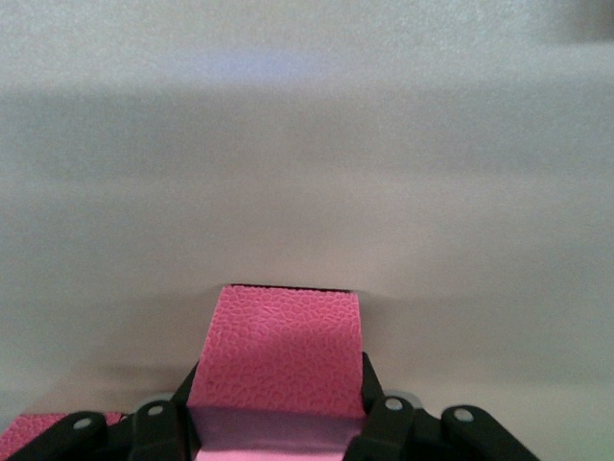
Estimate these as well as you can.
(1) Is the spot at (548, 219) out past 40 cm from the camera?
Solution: No.
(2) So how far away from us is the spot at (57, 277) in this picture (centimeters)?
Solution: 16.8 cm.
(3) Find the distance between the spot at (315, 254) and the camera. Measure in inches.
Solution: 6.3 in.
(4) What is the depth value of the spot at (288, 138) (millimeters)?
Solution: 139 mm.
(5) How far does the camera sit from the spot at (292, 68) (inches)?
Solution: 5.1 in.
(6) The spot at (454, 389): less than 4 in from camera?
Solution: No.
